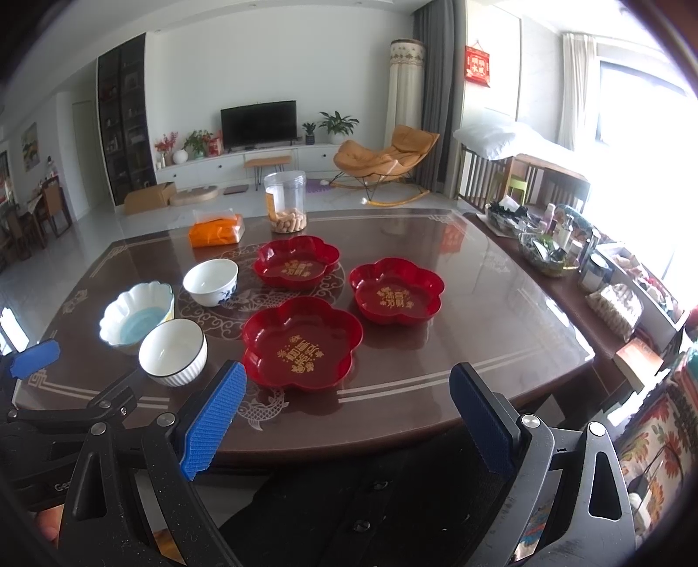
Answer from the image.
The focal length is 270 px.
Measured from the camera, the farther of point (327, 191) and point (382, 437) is point (327, 191).
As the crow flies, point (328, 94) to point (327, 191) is 1.27 m.
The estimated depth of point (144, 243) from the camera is 0.70 m.
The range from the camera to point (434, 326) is 0.45 m.
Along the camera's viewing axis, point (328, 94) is 2.45 m out.
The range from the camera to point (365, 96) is 2.51 m.
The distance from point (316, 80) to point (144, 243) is 2.73 m.
